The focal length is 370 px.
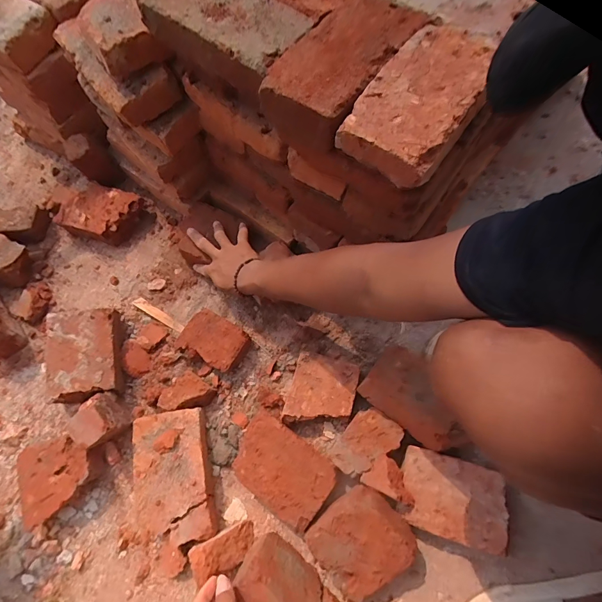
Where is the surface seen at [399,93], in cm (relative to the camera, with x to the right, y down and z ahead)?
(9.8, -20.8, 36.7)

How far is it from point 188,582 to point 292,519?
18.2 cm

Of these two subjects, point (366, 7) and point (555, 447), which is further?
point (366, 7)

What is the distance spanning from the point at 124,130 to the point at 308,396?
0.543 m

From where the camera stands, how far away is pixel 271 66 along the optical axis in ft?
1.331

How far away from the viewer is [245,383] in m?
0.626

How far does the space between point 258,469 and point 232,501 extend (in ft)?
0.305

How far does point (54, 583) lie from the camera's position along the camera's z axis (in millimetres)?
535

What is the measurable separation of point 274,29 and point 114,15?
244mm

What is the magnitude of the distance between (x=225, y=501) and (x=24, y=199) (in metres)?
0.730

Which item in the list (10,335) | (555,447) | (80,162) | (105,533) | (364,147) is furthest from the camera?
(80,162)

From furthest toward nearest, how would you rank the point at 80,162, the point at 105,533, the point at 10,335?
the point at 80,162
the point at 10,335
the point at 105,533

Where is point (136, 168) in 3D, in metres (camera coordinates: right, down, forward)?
(-0.318, -0.257, 0.708)

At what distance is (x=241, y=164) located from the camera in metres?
0.594

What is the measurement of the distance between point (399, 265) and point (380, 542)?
378 millimetres

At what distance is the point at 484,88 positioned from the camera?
0.365 meters

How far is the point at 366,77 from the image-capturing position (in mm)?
383

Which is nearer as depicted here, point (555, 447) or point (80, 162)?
point (555, 447)

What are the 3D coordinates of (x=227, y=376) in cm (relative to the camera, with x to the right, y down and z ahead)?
(-12.5, 12.9, 62.3)

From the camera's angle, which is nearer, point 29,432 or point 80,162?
point 29,432

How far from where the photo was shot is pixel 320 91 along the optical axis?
37.6 cm

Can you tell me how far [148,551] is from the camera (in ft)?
1.807

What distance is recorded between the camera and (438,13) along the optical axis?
1.349 feet
